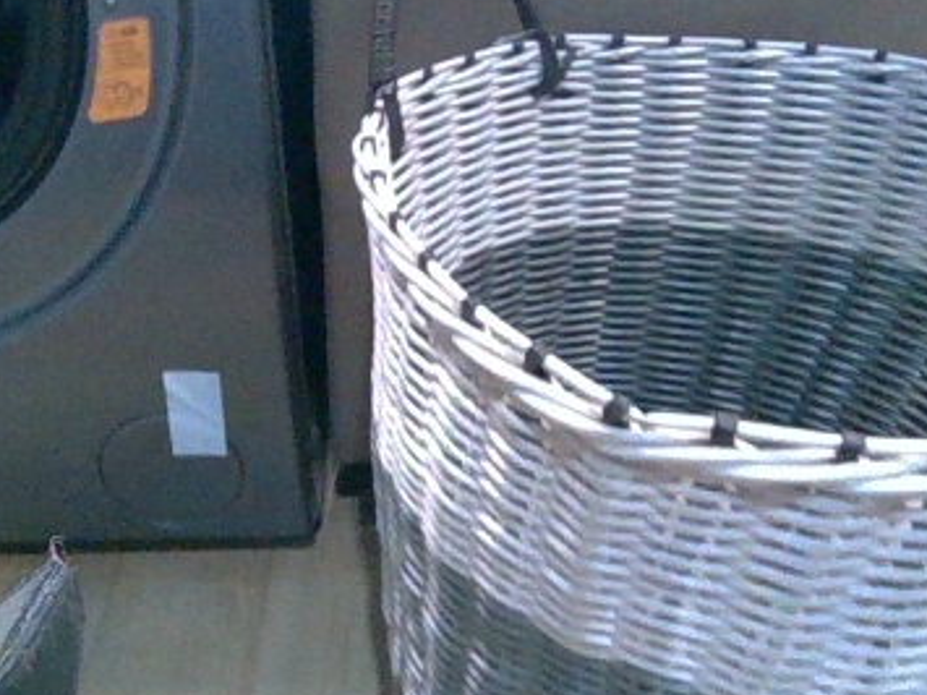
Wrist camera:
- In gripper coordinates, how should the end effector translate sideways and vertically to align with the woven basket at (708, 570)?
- right by 0.088 m, down by 0.151 m
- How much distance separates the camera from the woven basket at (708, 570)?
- 0.321 m
